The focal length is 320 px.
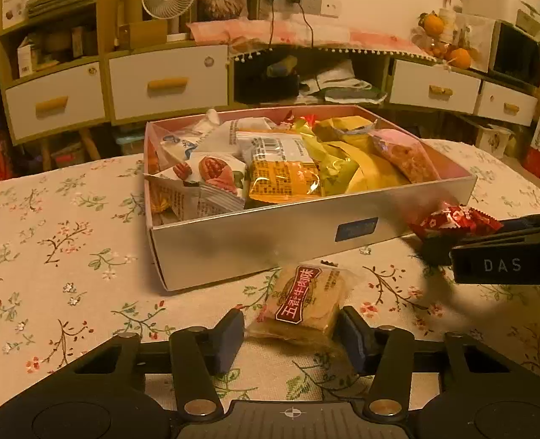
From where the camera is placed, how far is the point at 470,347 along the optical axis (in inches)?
2.98

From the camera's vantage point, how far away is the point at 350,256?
0.674 feet

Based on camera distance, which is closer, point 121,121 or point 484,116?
point 121,121

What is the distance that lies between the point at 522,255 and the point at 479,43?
1420 mm

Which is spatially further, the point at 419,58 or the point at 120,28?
the point at 419,58

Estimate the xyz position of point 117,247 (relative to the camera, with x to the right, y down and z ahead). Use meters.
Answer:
(-0.114, 0.020, 0.217)

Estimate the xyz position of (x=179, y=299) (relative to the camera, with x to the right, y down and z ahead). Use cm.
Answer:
(-5.4, 4.7, 17.9)

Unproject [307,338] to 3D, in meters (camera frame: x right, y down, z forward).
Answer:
(0.017, 0.055, 0.138)

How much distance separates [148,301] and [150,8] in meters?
1.027

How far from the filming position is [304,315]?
0.137 m

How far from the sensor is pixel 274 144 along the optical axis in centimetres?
20.9

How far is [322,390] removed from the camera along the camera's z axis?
0.427 ft

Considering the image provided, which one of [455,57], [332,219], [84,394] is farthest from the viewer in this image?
[455,57]

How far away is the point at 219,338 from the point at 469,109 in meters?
1.407

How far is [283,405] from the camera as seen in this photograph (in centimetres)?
6.0

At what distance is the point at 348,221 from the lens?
0.638 feet

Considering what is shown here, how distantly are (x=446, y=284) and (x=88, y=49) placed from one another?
1.156 meters

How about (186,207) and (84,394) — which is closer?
(84,394)

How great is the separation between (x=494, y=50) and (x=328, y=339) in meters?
1.435

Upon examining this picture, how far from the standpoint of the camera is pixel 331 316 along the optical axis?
136mm

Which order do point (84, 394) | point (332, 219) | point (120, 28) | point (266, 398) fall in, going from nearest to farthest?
point (84, 394) < point (266, 398) < point (332, 219) < point (120, 28)

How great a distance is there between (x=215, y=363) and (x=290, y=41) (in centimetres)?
97.5

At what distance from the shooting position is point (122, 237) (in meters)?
0.227
